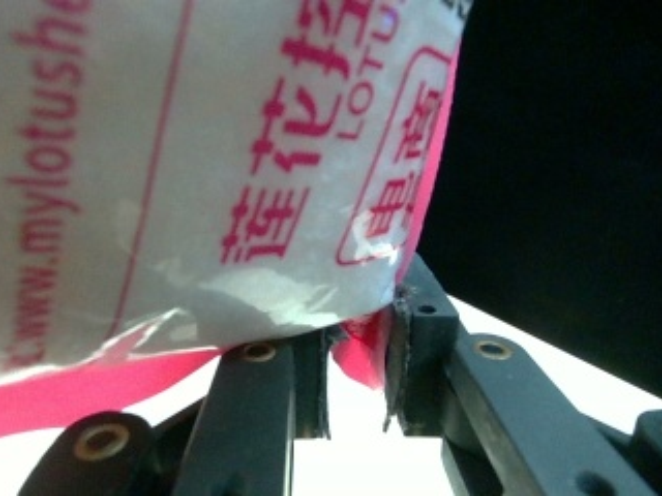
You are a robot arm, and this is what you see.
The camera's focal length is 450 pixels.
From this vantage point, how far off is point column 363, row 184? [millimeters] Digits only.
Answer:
61
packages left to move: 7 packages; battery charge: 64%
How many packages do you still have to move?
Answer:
I still have 7 packages left to move.
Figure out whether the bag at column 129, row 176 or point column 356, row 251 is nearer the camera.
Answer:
bag at column 129, row 176
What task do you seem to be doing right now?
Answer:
I seem to be picking up or holding a printed plastic package with my gripper.
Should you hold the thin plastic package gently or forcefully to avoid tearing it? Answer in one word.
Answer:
Gently
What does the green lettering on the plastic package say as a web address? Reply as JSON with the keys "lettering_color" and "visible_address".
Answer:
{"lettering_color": "pink, not green", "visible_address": "www.mylotushe (cut off at the edge of the view)"}
